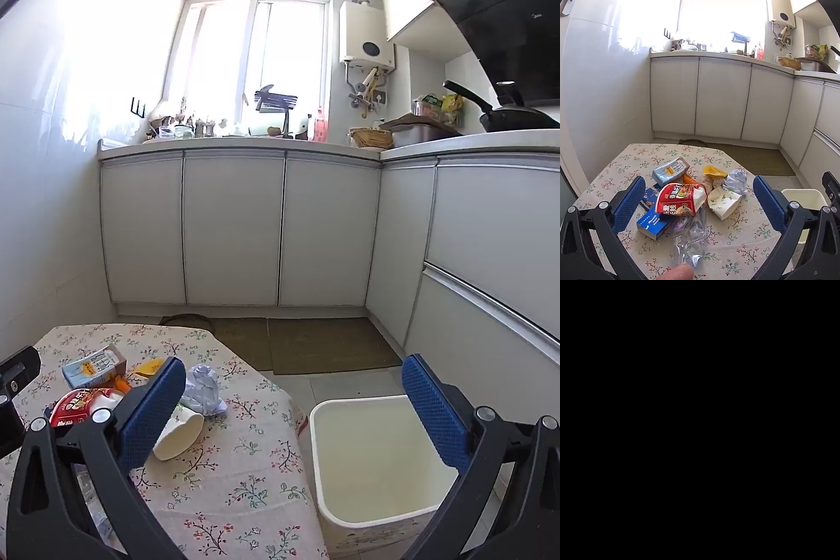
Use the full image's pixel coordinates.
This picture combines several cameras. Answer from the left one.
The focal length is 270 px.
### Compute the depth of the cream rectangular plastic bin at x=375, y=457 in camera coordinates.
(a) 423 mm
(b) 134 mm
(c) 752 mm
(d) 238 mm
(a)

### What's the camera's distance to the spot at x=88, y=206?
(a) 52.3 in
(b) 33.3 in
(b)

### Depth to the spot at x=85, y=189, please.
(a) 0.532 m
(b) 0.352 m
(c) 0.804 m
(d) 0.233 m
(c)

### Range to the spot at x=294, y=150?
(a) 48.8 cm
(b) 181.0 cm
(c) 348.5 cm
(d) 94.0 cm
(d)

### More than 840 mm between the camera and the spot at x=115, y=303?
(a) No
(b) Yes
(b)

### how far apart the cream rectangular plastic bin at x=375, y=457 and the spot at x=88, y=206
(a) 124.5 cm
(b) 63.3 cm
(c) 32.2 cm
(a)

